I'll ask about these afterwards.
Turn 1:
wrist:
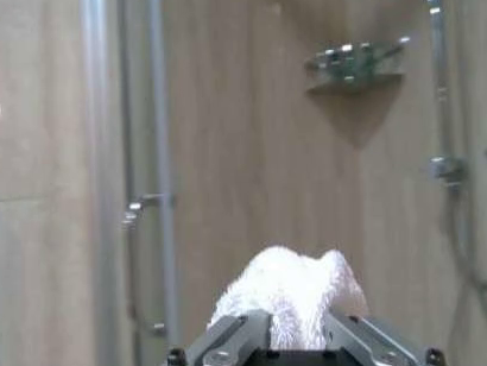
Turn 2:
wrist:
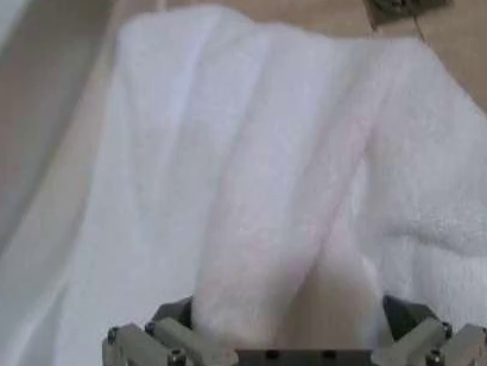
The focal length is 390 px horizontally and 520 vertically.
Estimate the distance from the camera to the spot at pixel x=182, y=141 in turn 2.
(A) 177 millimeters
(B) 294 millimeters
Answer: B
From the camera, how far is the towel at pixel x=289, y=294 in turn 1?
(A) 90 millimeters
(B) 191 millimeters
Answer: B
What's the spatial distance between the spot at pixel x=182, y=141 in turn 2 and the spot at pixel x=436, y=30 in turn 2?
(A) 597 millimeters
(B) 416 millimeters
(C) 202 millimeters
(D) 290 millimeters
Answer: B
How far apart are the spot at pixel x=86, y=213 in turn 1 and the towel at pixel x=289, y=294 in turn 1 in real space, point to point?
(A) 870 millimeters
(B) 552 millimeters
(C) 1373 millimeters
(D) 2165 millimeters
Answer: A
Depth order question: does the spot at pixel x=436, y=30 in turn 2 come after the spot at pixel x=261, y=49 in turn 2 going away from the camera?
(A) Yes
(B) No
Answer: A
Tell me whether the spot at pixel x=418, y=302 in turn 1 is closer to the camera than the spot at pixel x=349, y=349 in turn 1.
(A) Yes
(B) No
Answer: B
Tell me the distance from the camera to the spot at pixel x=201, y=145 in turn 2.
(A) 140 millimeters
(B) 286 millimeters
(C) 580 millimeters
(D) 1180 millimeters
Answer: B
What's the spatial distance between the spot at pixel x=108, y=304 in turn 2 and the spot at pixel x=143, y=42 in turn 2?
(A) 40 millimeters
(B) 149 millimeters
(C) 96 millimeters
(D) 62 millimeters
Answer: B
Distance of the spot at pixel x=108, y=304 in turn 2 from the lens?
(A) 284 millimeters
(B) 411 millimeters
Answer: A
